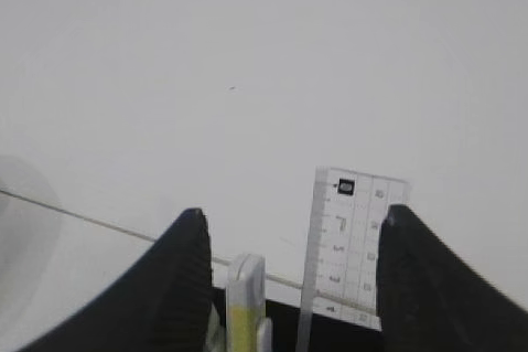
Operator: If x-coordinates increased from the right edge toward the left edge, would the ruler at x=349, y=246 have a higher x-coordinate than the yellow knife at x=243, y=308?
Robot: no
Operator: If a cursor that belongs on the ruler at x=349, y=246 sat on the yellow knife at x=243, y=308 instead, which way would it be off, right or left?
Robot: left
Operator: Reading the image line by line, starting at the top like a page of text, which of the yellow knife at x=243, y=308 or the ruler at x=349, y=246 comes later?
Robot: the yellow knife
